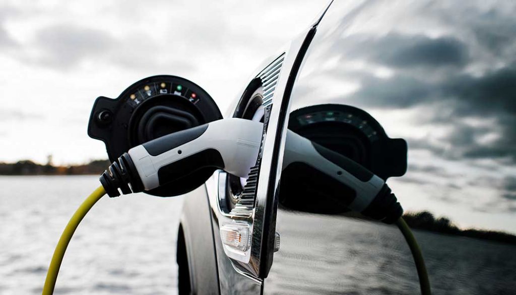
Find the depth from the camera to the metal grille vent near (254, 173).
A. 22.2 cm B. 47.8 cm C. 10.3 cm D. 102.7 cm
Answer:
D
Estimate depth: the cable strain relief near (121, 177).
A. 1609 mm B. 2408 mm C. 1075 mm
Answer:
C
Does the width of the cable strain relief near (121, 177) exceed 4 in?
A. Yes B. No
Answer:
B
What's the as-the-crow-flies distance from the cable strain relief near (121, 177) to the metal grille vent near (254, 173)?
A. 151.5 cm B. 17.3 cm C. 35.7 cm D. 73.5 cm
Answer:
B
